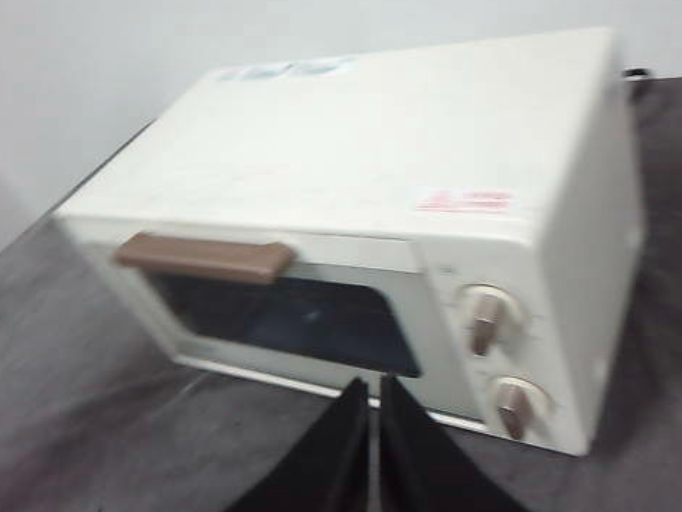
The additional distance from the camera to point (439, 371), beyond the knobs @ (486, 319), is 92 millimeters.
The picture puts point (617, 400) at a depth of 440 millimeters.
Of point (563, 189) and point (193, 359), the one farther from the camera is point (193, 359).
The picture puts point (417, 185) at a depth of 347 millimeters.
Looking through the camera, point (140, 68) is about 1038 millimeters away.
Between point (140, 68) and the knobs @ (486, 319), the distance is 883 millimeters.
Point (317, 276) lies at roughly 388 millimeters from the camera.
